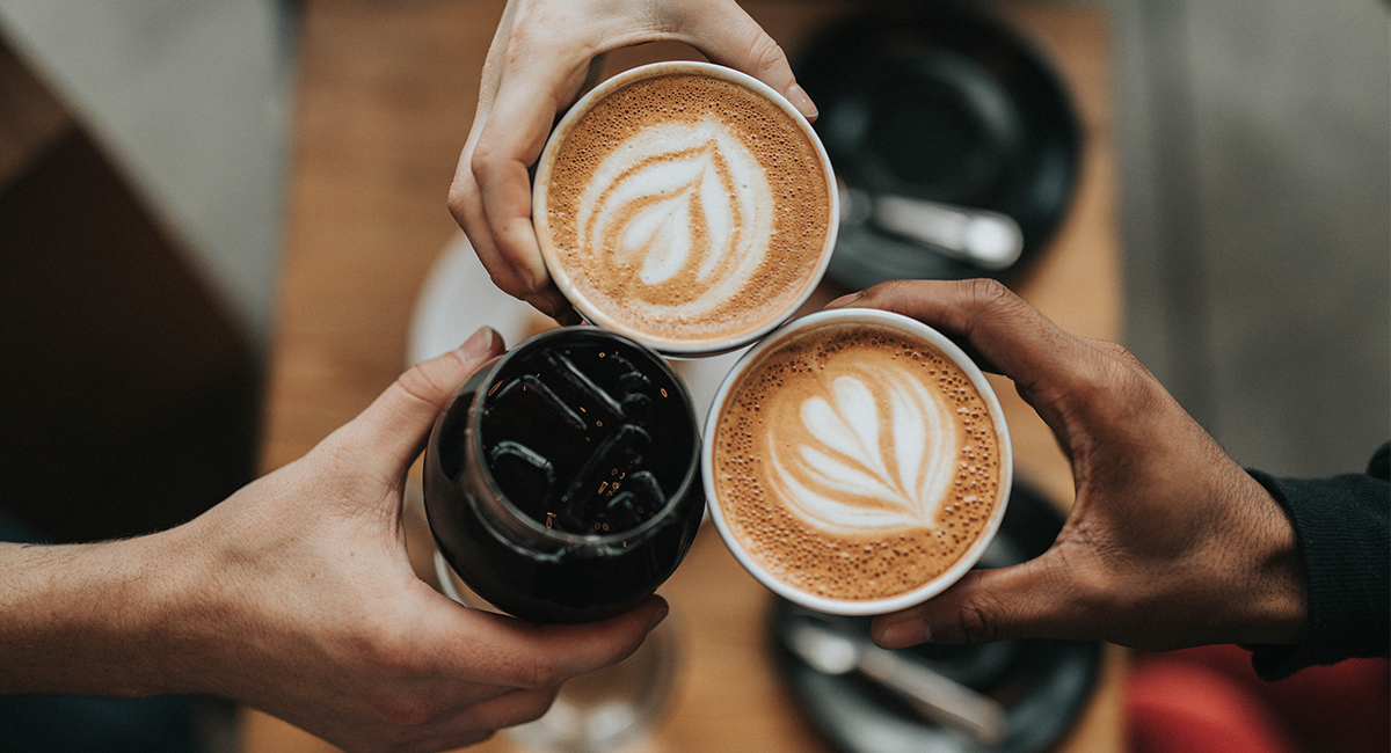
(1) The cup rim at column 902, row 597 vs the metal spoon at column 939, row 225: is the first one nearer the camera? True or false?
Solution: true
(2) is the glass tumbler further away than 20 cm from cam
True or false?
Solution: true
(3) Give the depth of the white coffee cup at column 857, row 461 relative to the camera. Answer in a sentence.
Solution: From the viewpoint of this photo, the white coffee cup at column 857, row 461 is 33.5 cm away.
